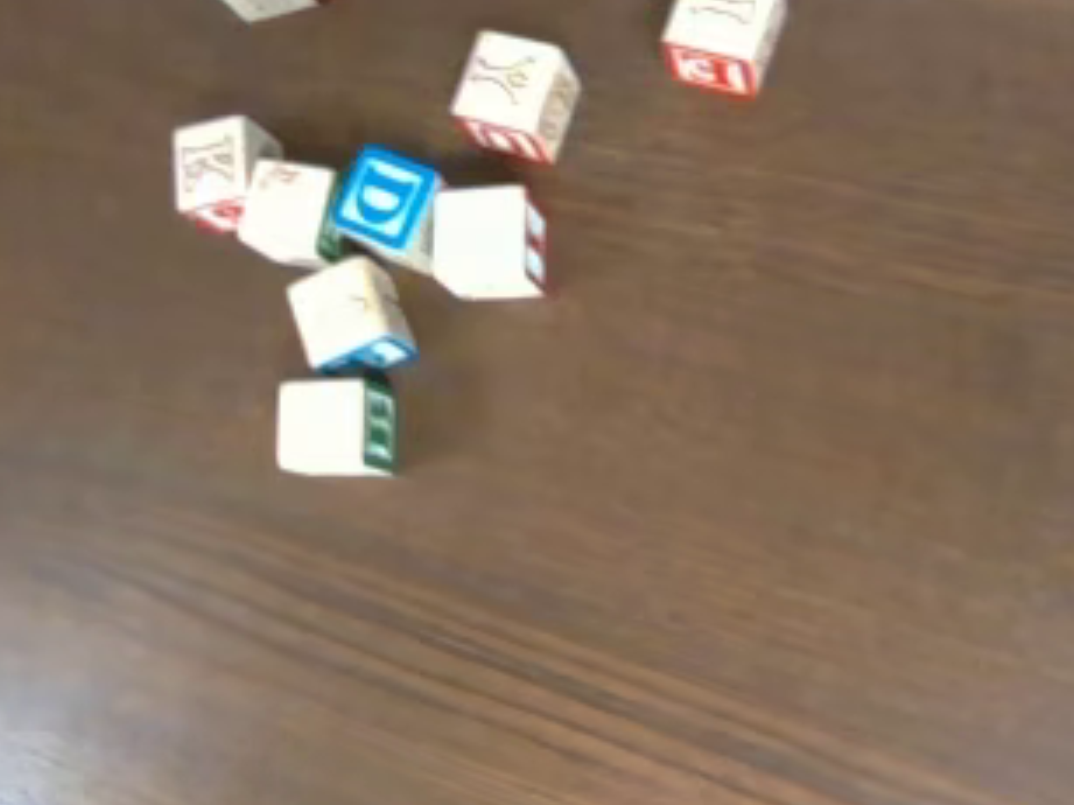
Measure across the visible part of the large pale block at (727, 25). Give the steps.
True size ≈ 3.4 cm
Edges: (673, 12), (775, 38)
Size in the image = √((775 - 673)² + (38 - 12)²) = 105 px
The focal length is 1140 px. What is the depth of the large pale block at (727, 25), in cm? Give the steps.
Depth = focal length × true size / size in the image = 1140 × 3.4 / 105 = 36.9 cm
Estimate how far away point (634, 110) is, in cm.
40.1
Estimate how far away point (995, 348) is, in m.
0.360
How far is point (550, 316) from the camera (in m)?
0.399
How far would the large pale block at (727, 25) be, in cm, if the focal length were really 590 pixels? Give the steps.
Depth = focal length × true size / size in the image = 590 × 3.4 / 105 = 19.1 cm
